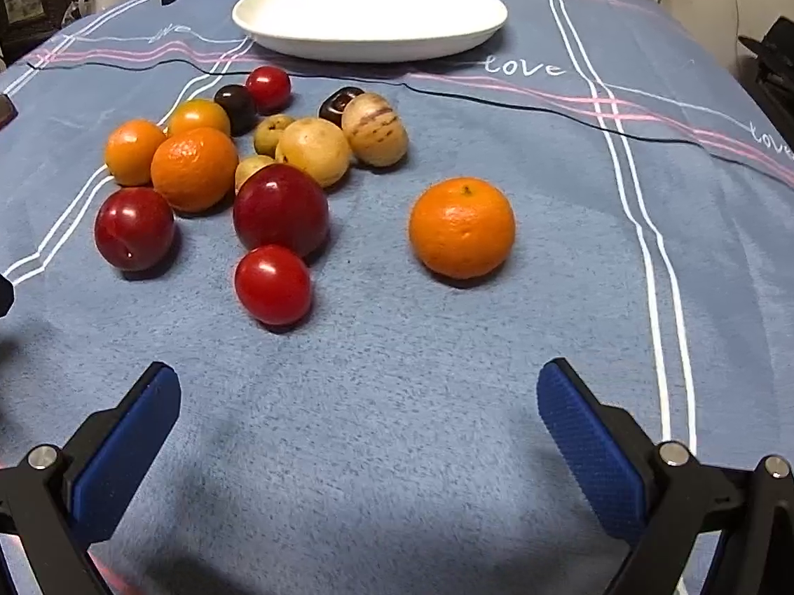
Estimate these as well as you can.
| deeper object, the red tomato seen at column 270, row 278 vs the white plate | white plate |
| the small red fruit seen at column 134, row 228 distance from lens (cm) | 16.6 |
| the red tomato seen at column 270, row 278 grip opening (cm) | 2.9 |
| the white plate seen at column 359, row 13 → the small red fruit seen at column 134, row 228 length (cm) | 34.0 |
